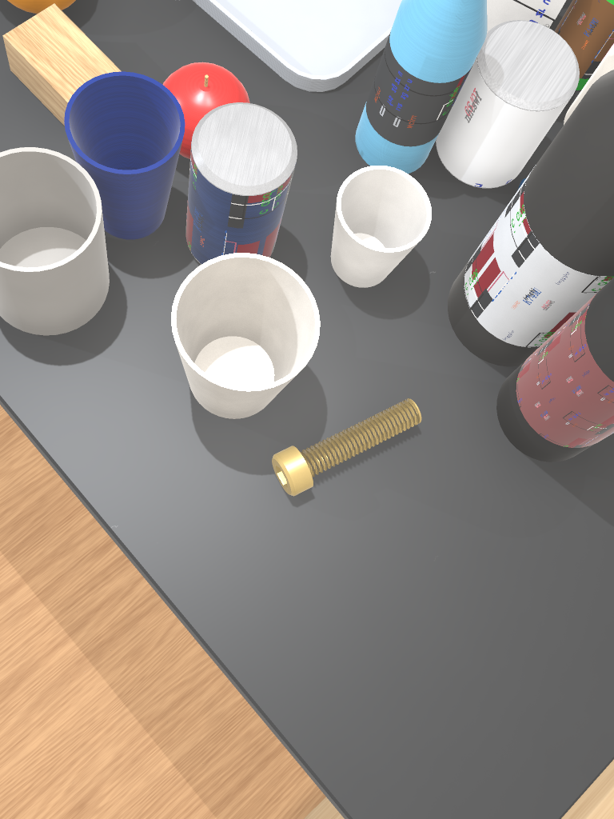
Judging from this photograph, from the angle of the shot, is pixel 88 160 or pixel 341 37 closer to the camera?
pixel 88 160

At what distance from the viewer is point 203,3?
745 mm

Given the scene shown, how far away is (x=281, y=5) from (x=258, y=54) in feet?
0.175

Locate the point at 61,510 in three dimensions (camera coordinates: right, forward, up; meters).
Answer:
(-0.401, 1.538, -0.166)

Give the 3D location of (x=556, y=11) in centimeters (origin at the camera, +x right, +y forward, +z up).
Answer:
(17.7, 66.6, 28.2)

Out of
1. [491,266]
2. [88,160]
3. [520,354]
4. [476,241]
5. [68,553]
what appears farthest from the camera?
[68,553]

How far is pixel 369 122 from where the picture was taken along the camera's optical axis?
696 mm

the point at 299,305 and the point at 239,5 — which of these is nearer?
the point at 299,305

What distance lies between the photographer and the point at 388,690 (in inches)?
24.18

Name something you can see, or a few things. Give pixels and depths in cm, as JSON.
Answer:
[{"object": "cup", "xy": [243, 331], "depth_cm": 66.1}, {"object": "block", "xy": [53, 57], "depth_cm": 67.1}]

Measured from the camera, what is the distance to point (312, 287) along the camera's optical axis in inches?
27.27

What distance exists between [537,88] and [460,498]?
0.941 ft

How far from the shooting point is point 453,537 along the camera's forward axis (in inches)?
25.67

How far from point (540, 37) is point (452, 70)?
8.7cm

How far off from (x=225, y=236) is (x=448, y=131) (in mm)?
207

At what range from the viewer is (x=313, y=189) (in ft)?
2.354

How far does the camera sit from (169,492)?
2.071 feet

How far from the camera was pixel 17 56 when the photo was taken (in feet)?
2.217
